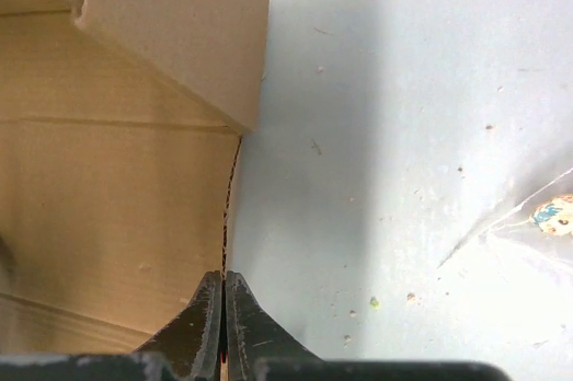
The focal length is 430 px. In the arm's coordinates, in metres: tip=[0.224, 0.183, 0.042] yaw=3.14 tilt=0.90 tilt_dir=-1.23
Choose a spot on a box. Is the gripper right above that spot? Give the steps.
Box: at (95, 89)
Where the gripper would land: (256, 265)
Offset right in the picture ≈ -0.074 m
Offset up in the picture ≈ 0.079 m
Picture right, in the arm's axes = (cos(yaw), sin(yaw)) = (cos(3.14), sin(3.14)) = (-1.000, 0.002)
Picture up, in the arm's axes = (-sin(yaw), cos(yaw)) = (-0.002, -1.000)
Move = offset right * picture right + offset up * picture up = -0.074 * (-1.000, 0.002) + 0.079 * (-0.002, -1.000) = (0.074, -0.079) m
Target = tip + move = (0.224, 0.183) + (0.074, -0.079) = (0.298, 0.104) m
Length of the move = sqrt(0.074^2 + (-0.079)^2) = 0.108 m
Lined up (within 0.02 m)? 0.108 >= 0.02, so no
